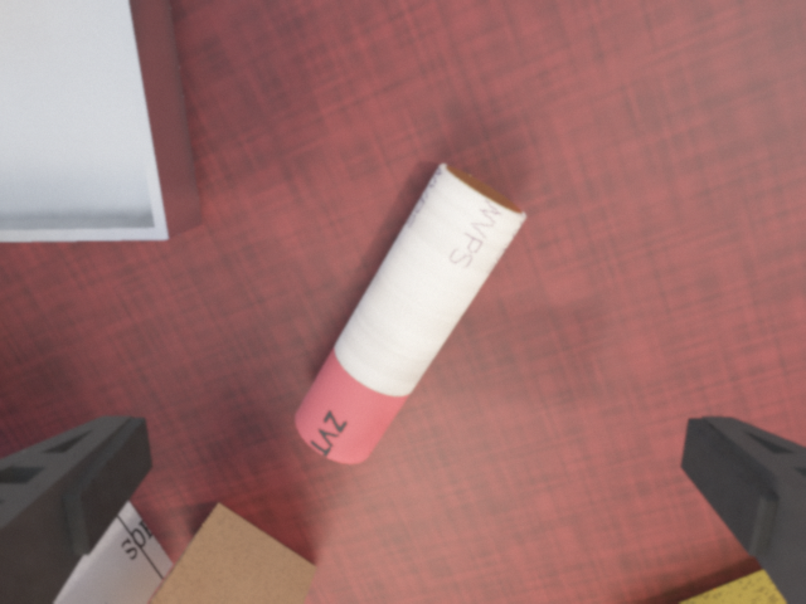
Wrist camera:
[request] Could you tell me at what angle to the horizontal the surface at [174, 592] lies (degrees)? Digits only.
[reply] 90
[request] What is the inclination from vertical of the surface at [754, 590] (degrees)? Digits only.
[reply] 0
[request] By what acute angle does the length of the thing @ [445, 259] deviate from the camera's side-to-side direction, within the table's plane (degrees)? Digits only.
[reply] 60
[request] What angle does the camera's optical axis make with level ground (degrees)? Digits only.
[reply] 70
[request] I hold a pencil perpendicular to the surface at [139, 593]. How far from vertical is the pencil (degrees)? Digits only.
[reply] 90
